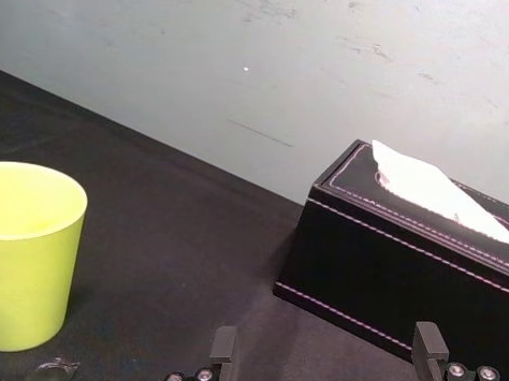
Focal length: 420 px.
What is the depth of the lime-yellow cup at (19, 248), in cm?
21.3
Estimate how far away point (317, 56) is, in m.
0.618
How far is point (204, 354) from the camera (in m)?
0.252
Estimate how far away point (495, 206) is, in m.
0.339
